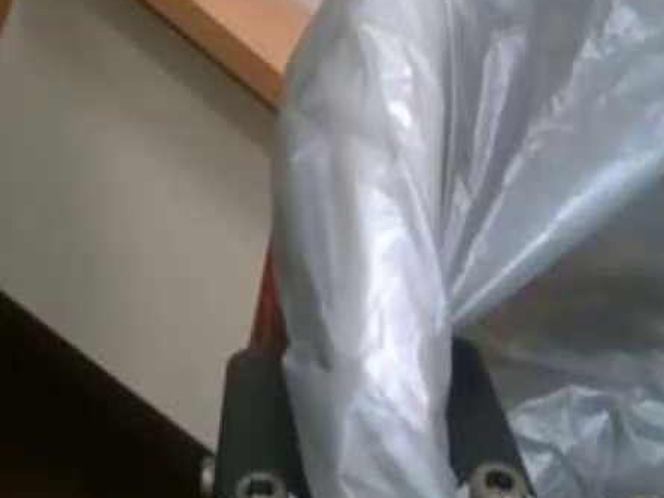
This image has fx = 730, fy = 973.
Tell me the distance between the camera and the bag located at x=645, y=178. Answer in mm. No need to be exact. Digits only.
163
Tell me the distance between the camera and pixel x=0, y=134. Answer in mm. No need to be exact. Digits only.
388
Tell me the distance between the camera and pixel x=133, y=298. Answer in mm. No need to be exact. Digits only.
408
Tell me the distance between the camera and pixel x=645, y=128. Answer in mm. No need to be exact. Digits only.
164
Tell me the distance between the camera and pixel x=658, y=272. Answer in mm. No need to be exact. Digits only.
188
